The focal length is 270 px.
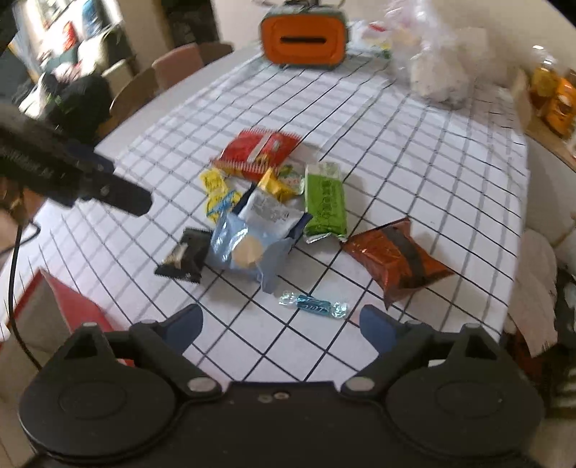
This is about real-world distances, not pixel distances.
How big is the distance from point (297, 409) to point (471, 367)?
48mm

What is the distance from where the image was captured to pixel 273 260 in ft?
0.88

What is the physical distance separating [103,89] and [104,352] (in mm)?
1961

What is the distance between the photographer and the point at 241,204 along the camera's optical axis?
0.30 metres

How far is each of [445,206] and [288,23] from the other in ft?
1.55

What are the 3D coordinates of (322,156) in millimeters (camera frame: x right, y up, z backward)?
(56, 127, -369)

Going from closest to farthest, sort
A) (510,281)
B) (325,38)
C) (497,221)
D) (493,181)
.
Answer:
(510,281) < (497,221) < (493,181) < (325,38)

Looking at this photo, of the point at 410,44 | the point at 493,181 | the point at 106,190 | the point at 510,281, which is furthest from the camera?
the point at 410,44

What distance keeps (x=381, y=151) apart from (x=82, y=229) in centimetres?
49.5

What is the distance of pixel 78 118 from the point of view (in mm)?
1190

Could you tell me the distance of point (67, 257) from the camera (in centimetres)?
33.1

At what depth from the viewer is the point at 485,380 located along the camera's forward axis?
4.7 cm

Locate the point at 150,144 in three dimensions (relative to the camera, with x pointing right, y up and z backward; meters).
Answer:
(-0.249, 0.189, -0.435)

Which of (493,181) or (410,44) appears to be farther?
(410,44)

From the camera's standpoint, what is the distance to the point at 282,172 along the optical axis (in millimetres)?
335

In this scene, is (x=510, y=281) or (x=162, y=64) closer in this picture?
(x=510, y=281)

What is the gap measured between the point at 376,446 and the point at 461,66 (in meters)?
0.57

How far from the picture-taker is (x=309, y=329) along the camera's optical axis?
0.839ft

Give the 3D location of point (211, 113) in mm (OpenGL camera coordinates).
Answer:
(-138, 254, -458)

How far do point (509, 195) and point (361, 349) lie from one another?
34.0 cm

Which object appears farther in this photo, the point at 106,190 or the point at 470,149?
the point at 470,149

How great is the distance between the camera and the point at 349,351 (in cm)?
24.0

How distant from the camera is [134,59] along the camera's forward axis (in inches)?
54.91
